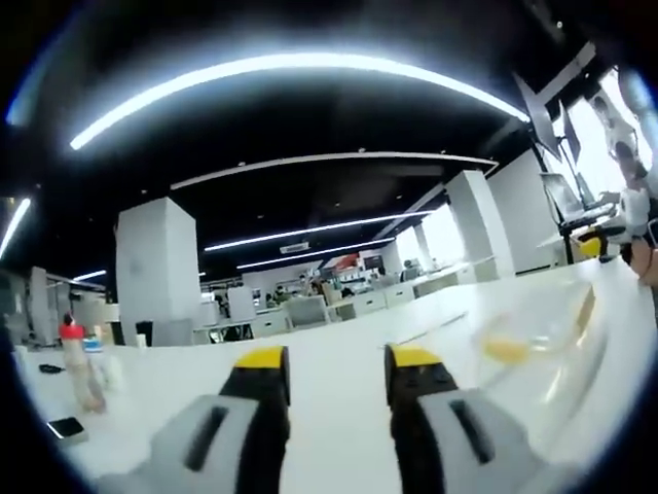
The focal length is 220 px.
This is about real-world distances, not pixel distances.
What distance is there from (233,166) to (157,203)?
125.8cm

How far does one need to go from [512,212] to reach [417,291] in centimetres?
279.6

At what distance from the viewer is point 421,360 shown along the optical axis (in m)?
0.079

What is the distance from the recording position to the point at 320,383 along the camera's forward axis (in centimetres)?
35.1

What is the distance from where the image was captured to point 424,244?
4992mm

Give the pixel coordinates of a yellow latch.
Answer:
[507,351]

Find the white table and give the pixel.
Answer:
[339, 334]

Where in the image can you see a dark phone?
(65,427)

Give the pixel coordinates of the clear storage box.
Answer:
(550,345)

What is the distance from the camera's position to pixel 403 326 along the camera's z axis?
64.3 centimetres

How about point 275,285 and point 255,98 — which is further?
point 275,285

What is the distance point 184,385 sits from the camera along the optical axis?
345mm

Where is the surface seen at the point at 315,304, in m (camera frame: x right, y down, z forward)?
(-0.192, 0.576, 2.093)

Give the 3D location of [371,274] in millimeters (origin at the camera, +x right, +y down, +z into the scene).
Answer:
(819, 623, 4706)

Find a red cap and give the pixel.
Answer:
(71,332)

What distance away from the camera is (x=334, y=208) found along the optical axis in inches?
170.78

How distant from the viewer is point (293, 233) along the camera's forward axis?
4720mm

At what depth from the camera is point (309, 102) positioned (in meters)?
1.882

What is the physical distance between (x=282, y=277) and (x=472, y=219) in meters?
4.255

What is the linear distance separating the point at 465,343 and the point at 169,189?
3375 mm

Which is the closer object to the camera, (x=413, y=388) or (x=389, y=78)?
(x=413, y=388)

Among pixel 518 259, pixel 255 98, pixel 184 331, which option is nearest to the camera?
pixel 184 331
